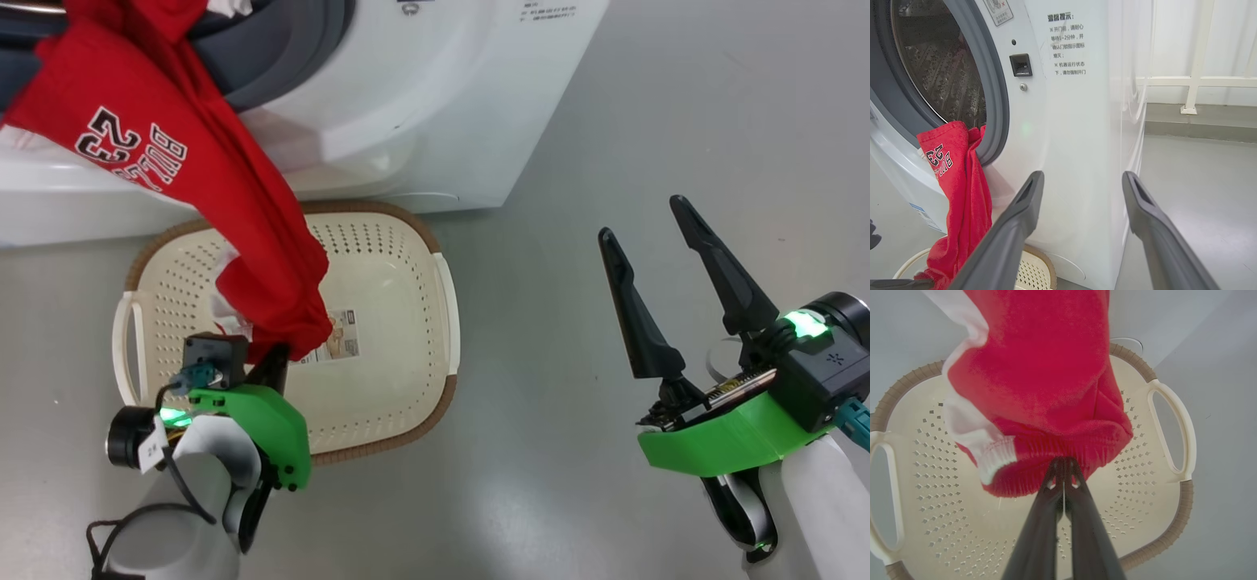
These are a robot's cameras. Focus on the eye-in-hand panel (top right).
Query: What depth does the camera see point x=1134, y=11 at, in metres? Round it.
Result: Around 0.22 m
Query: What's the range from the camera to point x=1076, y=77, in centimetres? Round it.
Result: Around 17 cm
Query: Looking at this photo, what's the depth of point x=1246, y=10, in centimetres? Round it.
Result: Around 77 cm
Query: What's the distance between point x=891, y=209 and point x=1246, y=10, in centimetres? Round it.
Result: Around 164 cm
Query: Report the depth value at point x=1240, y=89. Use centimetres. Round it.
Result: Around 92 cm
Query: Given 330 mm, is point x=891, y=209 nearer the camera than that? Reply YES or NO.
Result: NO
